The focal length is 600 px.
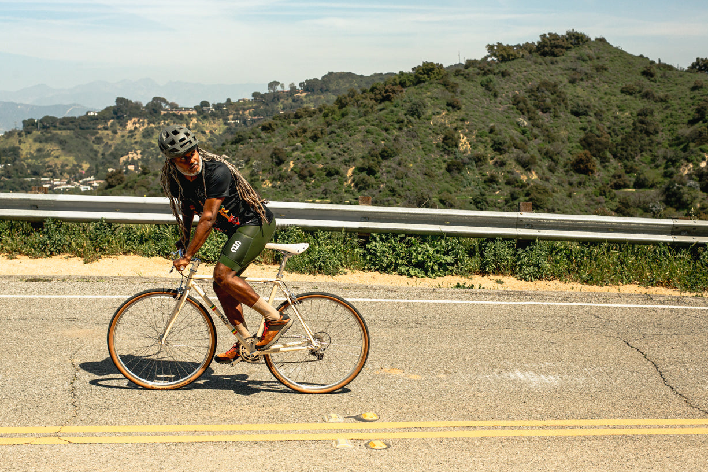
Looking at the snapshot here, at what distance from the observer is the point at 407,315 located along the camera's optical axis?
6.78m

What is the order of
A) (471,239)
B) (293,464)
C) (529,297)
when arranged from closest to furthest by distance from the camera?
(293,464)
(529,297)
(471,239)

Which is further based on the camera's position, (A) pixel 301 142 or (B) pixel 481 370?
(A) pixel 301 142

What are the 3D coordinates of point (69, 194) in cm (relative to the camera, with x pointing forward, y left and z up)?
(943, 447, 66)

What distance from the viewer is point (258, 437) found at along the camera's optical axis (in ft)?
12.8

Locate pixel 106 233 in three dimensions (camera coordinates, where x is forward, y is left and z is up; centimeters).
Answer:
(925, 382, 3)

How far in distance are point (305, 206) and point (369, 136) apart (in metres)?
58.9

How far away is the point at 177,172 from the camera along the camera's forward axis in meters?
4.38

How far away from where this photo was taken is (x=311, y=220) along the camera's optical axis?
9271 mm

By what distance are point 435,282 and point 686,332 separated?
3.22 meters

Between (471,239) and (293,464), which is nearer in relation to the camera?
(293,464)

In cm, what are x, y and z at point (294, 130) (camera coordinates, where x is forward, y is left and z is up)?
(7559, 749, 1327)

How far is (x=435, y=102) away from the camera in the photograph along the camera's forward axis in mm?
75081

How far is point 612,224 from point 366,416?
6596 mm

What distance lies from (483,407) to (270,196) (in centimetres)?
4822

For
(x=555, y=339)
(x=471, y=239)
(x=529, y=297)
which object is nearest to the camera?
(x=555, y=339)

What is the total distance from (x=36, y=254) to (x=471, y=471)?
767cm

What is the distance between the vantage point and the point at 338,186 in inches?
2301

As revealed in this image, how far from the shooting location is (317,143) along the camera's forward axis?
225 feet

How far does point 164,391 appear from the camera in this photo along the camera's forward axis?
4576 millimetres

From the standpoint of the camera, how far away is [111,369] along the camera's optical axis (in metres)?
4.88

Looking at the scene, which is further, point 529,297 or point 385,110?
point 385,110

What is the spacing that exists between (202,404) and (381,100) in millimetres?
75724
